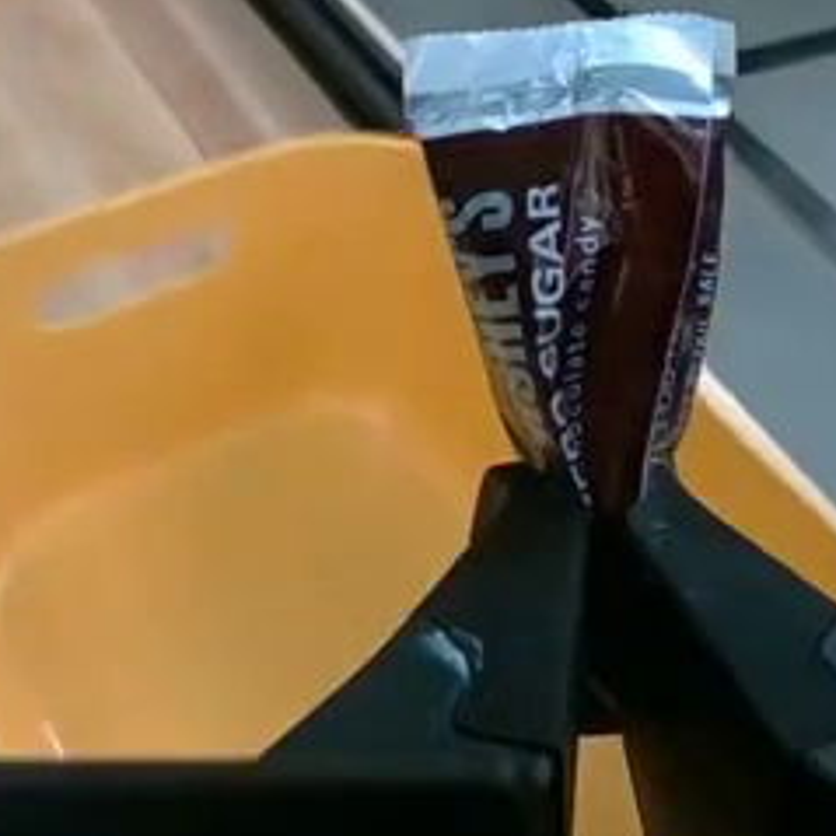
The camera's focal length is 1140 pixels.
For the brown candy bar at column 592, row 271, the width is 2.2 cm.
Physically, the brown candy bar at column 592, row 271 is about 3.8 cm in length.
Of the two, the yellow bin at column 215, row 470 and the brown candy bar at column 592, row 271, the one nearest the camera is the brown candy bar.
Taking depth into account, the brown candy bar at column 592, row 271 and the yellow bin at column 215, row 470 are 20.8 cm apart.
